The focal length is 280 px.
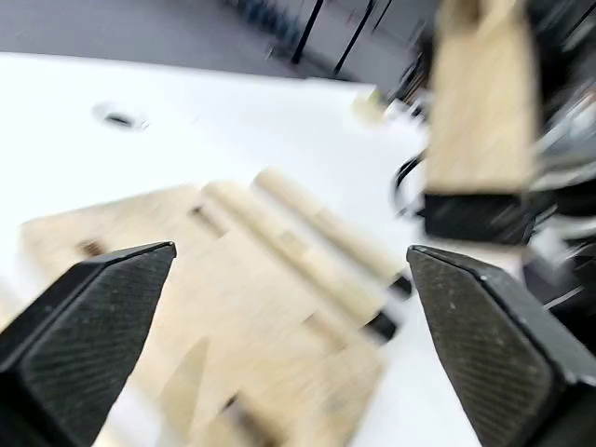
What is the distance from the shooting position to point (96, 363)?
2.45 inches

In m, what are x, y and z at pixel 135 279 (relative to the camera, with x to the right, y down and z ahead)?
(-0.046, 0.011, 0.079)

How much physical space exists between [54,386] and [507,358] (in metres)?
0.086

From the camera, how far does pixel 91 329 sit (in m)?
0.061

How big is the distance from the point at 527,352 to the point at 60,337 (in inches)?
3.40

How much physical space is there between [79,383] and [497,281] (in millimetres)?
92

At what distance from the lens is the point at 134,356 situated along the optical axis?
0.079 m

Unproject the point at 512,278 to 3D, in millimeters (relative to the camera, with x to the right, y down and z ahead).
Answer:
(49, 9, 65)

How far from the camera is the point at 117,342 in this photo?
70 millimetres

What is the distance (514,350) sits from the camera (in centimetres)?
5.3

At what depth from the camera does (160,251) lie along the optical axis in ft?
0.309

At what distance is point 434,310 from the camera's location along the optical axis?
3.29 inches

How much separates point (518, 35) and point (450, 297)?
141 mm

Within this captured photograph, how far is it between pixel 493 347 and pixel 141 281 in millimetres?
89

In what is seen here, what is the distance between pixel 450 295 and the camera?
0.074m

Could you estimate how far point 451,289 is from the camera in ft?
0.242

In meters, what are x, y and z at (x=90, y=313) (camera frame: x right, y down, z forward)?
(-0.045, 0.016, 0.061)
